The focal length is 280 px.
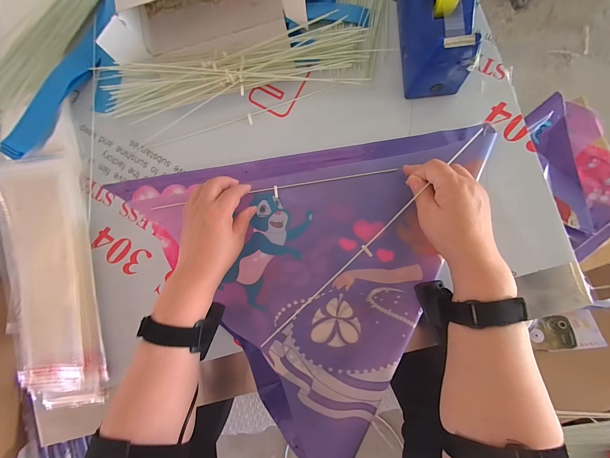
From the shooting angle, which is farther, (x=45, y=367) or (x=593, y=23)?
(x=593, y=23)

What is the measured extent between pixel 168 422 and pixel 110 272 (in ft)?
0.807

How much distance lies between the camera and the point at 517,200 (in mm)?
374

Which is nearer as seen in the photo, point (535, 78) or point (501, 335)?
point (501, 335)

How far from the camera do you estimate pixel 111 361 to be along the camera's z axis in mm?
398

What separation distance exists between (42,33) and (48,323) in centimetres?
44.5

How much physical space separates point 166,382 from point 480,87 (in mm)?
527

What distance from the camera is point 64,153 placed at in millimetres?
420

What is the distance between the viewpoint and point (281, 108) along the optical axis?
413 mm

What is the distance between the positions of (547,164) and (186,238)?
794 mm

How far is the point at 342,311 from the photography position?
0.381m

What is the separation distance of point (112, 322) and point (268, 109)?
1.278 ft

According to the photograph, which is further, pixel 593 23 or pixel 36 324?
pixel 593 23

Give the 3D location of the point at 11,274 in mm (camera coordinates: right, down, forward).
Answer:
(-449, 70, 426)

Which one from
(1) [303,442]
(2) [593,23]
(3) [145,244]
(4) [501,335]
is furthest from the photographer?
(2) [593,23]

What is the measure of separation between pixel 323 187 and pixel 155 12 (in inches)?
14.94

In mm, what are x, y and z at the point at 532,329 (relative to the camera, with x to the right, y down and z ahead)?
(585, 259, 716)

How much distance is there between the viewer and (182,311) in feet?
0.968

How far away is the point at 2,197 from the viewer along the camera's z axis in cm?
39.6

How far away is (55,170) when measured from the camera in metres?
0.406

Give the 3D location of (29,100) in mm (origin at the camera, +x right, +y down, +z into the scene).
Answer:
(-423, -197, 427)

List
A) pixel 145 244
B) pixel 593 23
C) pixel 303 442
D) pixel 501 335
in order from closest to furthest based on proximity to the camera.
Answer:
1. pixel 501 335
2. pixel 303 442
3. pixel 145 244
4. pixel 593 23

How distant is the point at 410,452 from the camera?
385 mm
